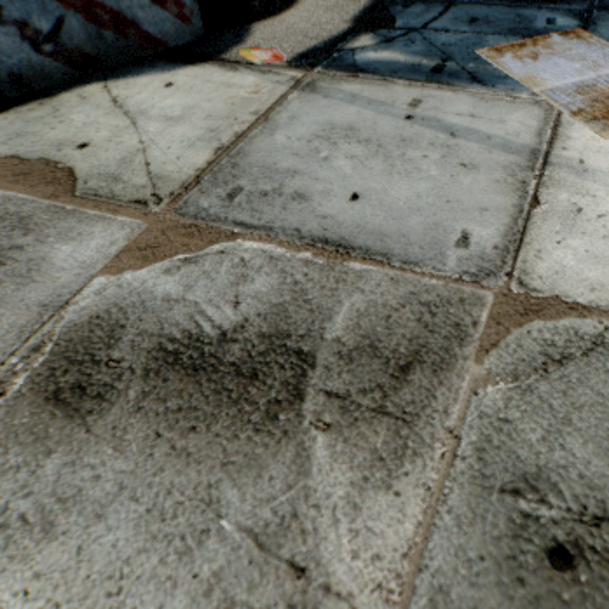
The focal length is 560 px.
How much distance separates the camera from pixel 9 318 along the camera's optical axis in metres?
2.85

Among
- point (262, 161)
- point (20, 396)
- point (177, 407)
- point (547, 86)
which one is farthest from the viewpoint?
point (547, 86)

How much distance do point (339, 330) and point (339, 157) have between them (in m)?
1.50

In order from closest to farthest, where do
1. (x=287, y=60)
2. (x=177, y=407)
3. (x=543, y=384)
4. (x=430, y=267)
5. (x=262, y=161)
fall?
1. (x=543, y=384)
2. (x=177, y=407)
3. (x=430, y=267)
4. (x=262, y=161)
5. (x=287, y=60)

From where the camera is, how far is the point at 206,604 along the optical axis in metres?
1.77

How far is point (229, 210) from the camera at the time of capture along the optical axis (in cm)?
329

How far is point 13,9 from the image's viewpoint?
14.4 feet

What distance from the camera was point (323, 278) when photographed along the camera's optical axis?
109 inches

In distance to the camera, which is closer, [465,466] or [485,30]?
[465,466]

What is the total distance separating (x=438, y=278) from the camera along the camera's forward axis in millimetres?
2672

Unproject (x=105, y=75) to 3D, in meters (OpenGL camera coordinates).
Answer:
(-1.63, 1.91, -4.90)

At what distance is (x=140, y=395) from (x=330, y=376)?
790mm

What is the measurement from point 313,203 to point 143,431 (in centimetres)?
161

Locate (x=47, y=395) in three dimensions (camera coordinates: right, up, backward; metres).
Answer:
(-1.05, -0.38, -2.47)

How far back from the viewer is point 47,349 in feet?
8.73

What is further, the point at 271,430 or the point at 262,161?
the point at 262,161

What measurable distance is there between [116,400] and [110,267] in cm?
89

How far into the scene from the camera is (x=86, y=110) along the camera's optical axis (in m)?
4.44

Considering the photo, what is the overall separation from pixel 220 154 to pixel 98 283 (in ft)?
4.23

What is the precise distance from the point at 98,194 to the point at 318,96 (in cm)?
175

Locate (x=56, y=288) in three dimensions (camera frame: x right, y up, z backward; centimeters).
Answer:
(-122, 8, -297)

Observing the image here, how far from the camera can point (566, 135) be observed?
3.47m

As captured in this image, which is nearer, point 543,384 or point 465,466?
point 465,466
